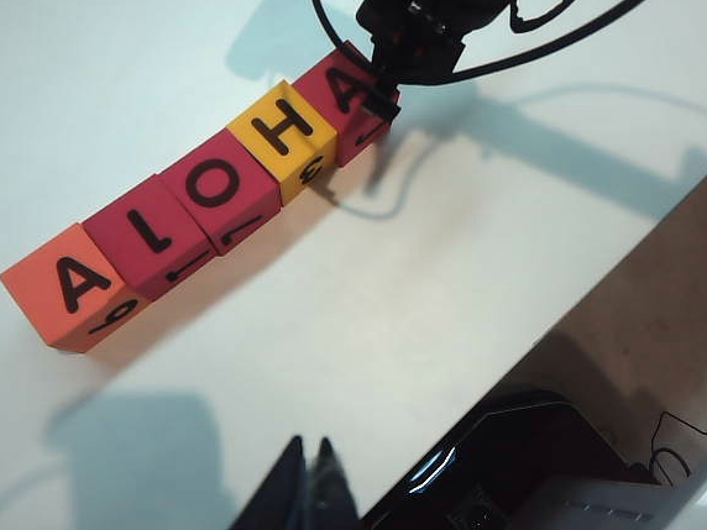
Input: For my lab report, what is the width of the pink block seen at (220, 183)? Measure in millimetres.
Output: 46
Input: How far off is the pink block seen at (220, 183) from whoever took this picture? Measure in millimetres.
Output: 318
